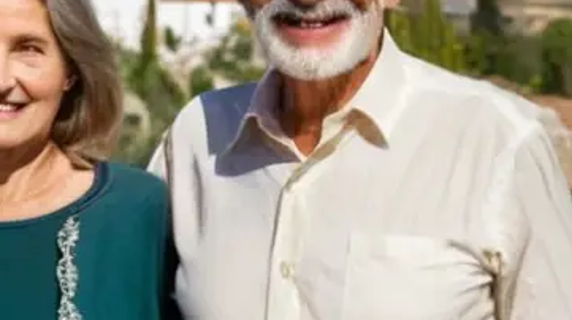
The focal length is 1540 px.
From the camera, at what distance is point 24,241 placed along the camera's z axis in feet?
7.46

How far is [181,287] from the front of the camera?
233 cm

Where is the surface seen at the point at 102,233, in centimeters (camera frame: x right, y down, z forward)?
(-27, 11, 230)

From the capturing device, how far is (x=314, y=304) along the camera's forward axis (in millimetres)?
2235

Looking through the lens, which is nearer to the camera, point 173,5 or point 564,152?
point 564,152

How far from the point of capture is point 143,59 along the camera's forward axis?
42.3 m

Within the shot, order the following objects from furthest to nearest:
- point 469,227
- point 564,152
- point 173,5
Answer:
1. point 173,5
2. point 564,152
3. point 469,227

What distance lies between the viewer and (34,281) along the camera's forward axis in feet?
7.39

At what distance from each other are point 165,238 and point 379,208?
14.0 inches

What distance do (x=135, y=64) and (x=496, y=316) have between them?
131ft

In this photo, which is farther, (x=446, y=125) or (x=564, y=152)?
(x=564, y=152)

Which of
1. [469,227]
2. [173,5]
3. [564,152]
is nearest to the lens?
[469,227]

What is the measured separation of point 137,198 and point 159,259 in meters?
0.10

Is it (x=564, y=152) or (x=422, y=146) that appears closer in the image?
(x=422, y=146)

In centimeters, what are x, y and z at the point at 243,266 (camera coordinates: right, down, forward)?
(-6, 16, 228)

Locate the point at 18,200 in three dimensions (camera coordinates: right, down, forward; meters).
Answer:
(-0.41, 0.06, 2.34)

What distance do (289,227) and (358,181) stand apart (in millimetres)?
121

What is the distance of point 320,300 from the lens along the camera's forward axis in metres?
2.23

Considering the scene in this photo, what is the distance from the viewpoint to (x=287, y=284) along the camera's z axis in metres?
2.25

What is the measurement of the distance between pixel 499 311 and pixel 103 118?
687mm

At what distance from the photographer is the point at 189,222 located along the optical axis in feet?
7.77

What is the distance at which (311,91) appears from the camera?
2334mm

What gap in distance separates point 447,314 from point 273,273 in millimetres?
256
